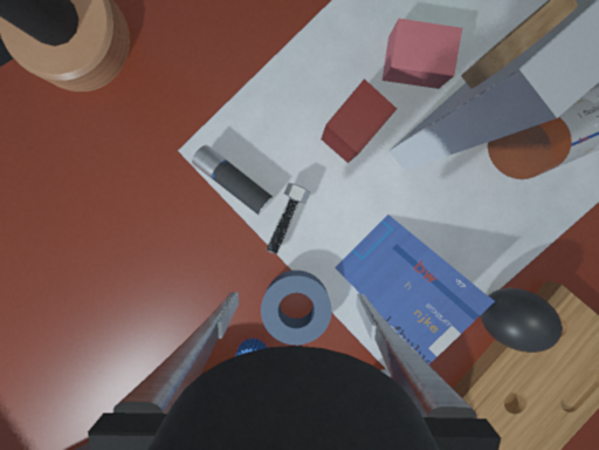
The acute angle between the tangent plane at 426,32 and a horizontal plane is 0 degrees.
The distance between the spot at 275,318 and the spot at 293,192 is 10.8 cm.
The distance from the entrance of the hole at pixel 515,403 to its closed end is 1.1 cm.
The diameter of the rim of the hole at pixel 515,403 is 2.2 cm.
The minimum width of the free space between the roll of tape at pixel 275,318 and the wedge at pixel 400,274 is 1.8 cm.
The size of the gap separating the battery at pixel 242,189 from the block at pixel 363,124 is 6.6 cm.
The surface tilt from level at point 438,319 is 24 degrees.
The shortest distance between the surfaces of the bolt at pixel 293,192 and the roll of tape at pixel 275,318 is 2.0 cm.
